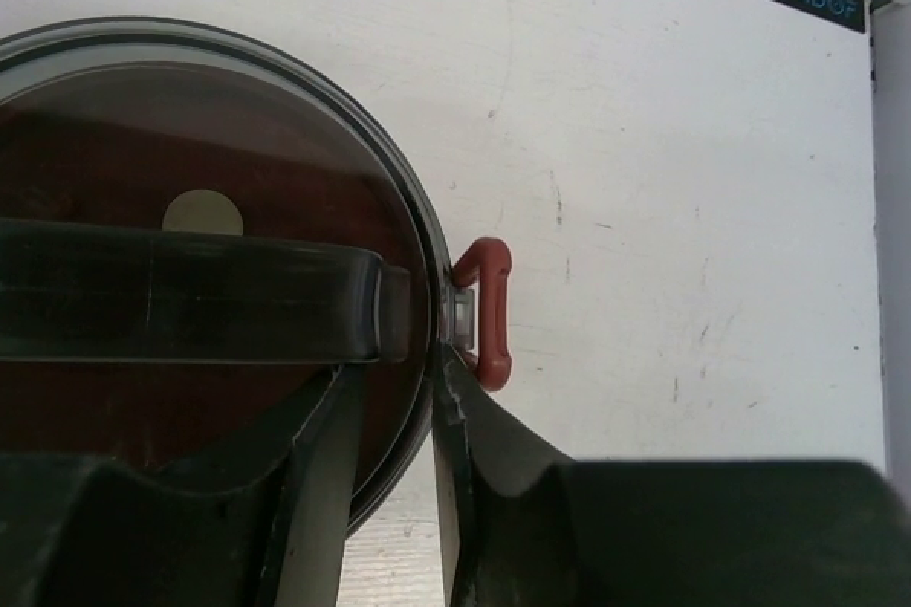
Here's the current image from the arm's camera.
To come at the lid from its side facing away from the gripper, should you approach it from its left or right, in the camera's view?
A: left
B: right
A: left
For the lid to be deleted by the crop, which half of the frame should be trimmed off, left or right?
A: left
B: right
A: left
